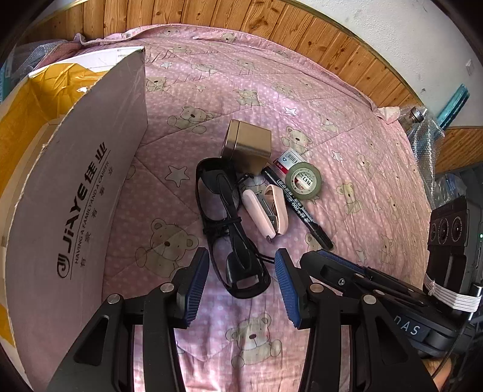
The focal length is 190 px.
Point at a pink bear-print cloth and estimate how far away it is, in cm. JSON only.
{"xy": [207, 77], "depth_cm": 30.3}
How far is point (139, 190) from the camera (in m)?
0.185
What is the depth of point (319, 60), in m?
0.446
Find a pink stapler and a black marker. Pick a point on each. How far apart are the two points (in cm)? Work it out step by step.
Pink stapler: at (265, 207), depth: about 19.9 cm
Black marker: at (316, 230), depth: about 21.7 cm
Difference across the image: about 7.3 cm
Depth difference = 21.7 - 19.9 = 1.8 cm
Total distance = sqrt(difference across the image^2 + depth difference^2) = sqrt(7.3^2 + 1.8^2) = 7.5 cm
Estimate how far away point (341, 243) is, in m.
0.234
